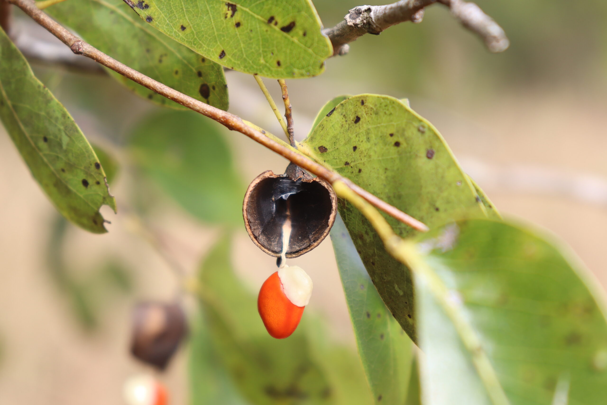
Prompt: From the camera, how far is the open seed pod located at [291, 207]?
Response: 0.117 meters

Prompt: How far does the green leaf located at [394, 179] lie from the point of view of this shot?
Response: 0.104 meters

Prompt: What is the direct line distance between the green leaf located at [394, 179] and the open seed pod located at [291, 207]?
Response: 0.025 meters

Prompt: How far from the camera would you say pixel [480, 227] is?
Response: 0.090 meters

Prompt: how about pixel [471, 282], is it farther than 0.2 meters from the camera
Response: No

